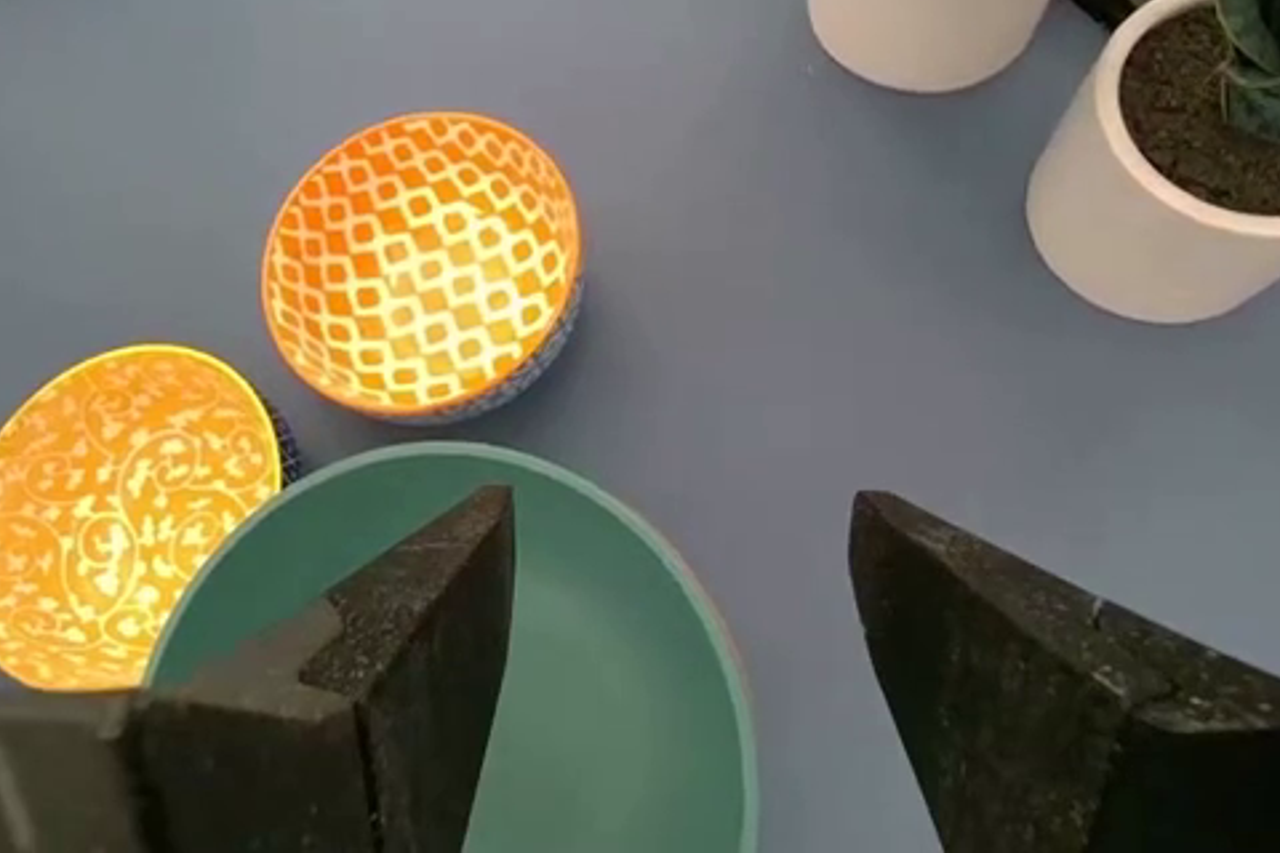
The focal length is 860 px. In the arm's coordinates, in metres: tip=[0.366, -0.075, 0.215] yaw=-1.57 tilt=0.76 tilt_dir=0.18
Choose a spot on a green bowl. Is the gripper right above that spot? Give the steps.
Green bowl: at (625, 745)
Spot straight below the gripper: (716, 608)
Offset right in the picture ~ -0.028 m
Offset up in the picture ~ -0.030 m
Picture right, in the arm's axes = (cos(yaw), sin(yaw)) = (cos(-1.57), sin(-1.57)) = (0.001, -1.000)
Picture up, in the arm's axes = (-sin(yaw), cos(yaw)) = (1.000, 0.001)
Move = offset right * picture right + offset up * picture up = -0.028 * (0.001, -1.000) + (-0.030) * (1.000, 0.001) = (-0.030, 0.028) m
Goal = tip + move = (0.366, -0.075) + (-0.030, 0.028) = (0.336, -0.047) m
Length of the move = sqrt((-0.030)**2 + 0.028**2) = 0.041 m
Lined up (within 0.02 m)? 0.041 >= 0.02, so no
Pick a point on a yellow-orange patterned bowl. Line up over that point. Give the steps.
Yellow-orange patterned bowl: at (422, 243)
Spot straight below the gripper: (716, 608)
Offset right in the picture ~ -0.122 m
Offset up in the picture ~ 0.166 m
Picture right, in the arm's axes = (cos(yaw), sin(yaw)) = (cos(-1.57), sin(-1.57)) = (0.001, -1.000)
Picture up, in the arm's axes = (-sin(yaw), cos(yaw)) = (1.000, 0.001)
Move = offset right * picture right + offset up * picture up = -0.122 * (0.001, -1.000) + 0.166 * (1.000, 0.001) = (0.166, 0.122) m
Goal = tip + move = (0.366, -0.075) + (0.166, 0.122) = (0.532, 0.047) m
Length of the move = sqrt(0.166**2 + 0.122**2) = 0.206 m
Lined up before moving (within 0.02 m)? 0.206 >= 0.02, so no
